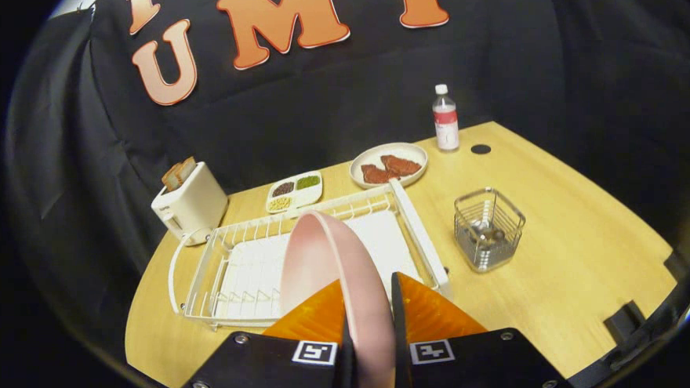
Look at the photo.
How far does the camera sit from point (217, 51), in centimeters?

56.1 cm.

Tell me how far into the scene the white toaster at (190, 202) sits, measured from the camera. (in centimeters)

52.5 cm.

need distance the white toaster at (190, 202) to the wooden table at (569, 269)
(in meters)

0.729 m.

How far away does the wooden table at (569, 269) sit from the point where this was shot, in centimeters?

23.7 cm.

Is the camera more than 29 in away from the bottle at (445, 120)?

No.

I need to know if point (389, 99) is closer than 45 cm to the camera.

No.

